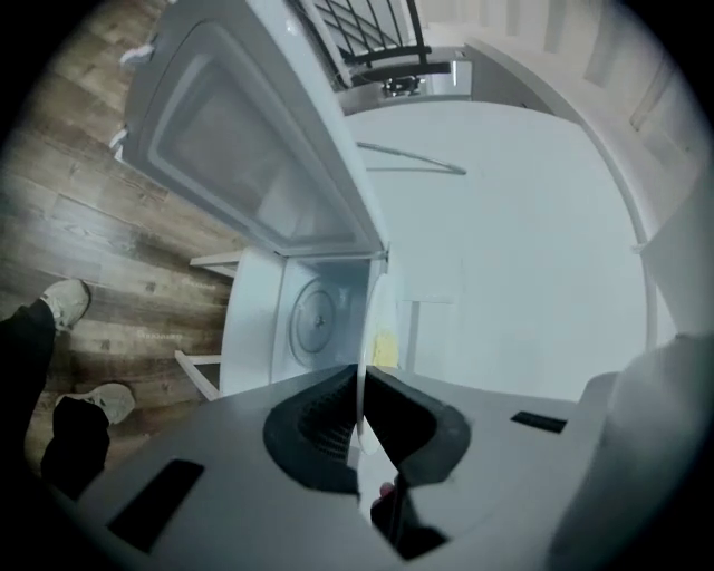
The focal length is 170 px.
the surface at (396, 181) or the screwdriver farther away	No screwdriver in this image
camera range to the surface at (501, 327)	46.6 centimeters
